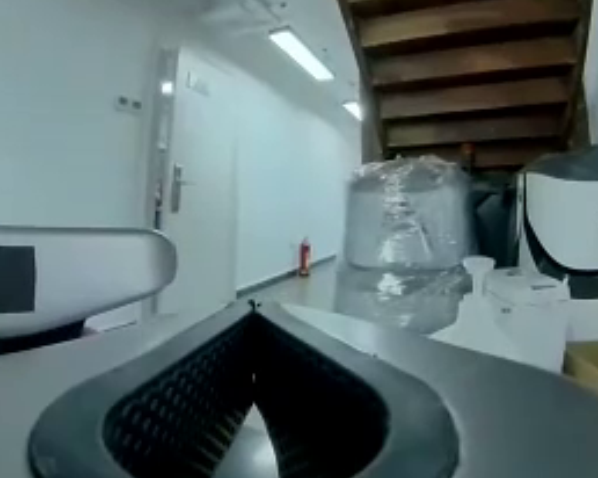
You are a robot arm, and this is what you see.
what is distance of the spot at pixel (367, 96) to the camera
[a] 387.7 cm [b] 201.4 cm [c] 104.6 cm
b
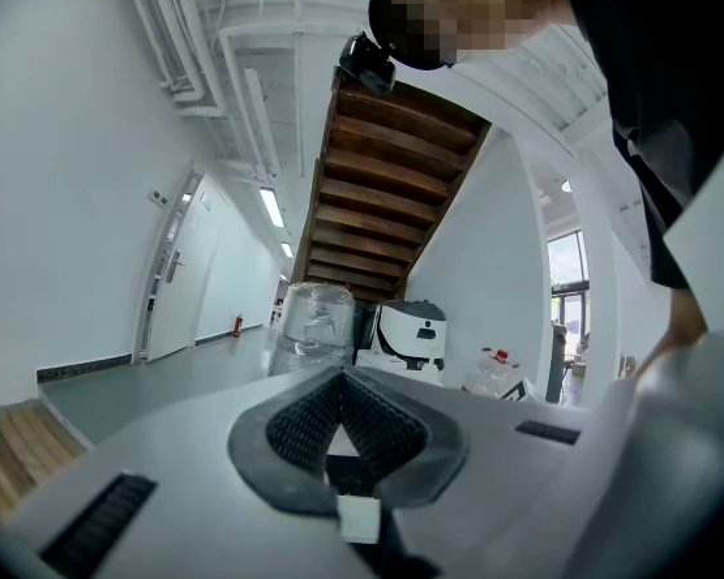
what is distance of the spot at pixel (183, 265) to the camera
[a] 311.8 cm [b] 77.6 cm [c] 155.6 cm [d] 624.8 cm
c
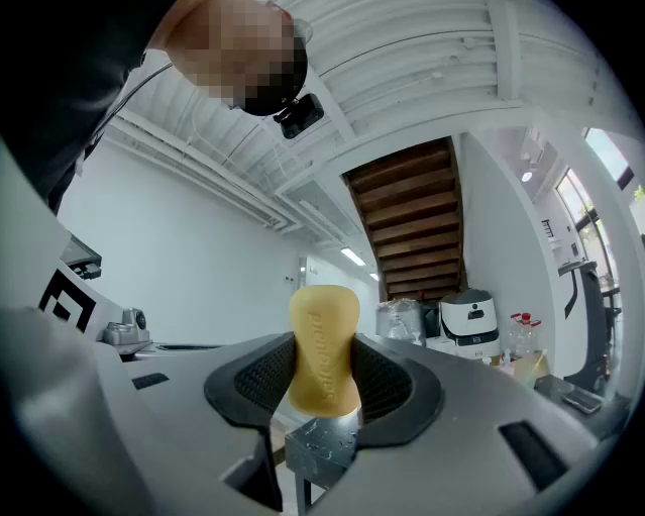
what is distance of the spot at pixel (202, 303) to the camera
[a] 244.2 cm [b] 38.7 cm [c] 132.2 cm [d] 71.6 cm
c
